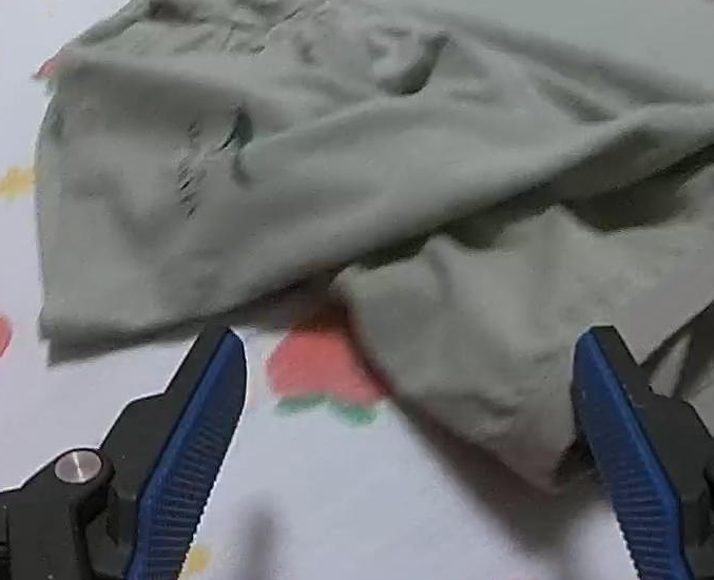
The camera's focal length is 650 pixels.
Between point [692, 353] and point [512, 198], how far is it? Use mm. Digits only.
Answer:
65
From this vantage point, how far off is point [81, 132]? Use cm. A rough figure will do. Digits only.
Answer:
21
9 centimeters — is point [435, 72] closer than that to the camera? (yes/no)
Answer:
No
